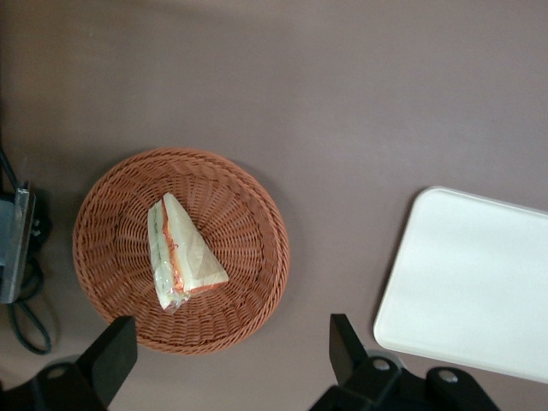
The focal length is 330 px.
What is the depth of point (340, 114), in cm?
46.7
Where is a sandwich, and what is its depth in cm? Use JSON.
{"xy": [187, 270], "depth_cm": 38.7}
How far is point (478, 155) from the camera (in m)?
0.479
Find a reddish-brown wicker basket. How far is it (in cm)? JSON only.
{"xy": [233, 211], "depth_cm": 47.7}
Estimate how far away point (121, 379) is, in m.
0.130
